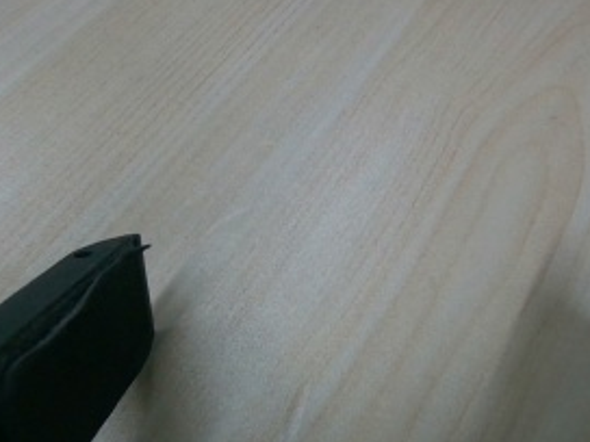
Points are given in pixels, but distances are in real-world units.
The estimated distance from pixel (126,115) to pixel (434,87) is nine centimetres.
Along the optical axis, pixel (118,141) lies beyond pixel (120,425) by three centimetres.
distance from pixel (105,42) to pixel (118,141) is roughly four centimetres
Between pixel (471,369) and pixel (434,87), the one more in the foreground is pixel (471,369).
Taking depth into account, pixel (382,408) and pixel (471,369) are two centimetres apart.
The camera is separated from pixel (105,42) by fifteen centimetres.
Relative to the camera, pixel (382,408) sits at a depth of ten centimetres.
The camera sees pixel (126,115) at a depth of fourteen centimetres.
